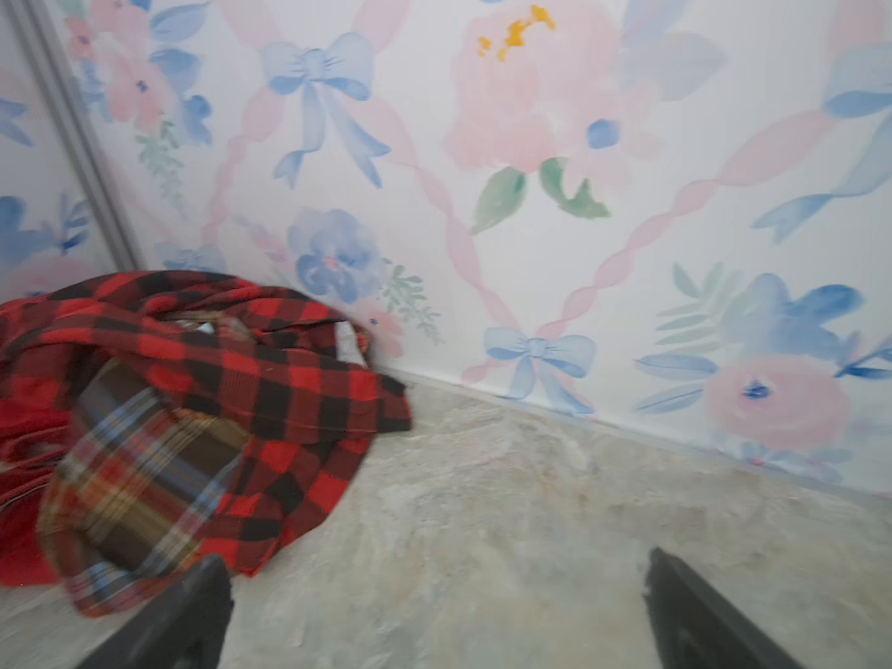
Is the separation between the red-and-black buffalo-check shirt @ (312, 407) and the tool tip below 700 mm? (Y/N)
Y
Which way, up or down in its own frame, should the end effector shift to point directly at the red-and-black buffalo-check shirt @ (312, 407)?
down
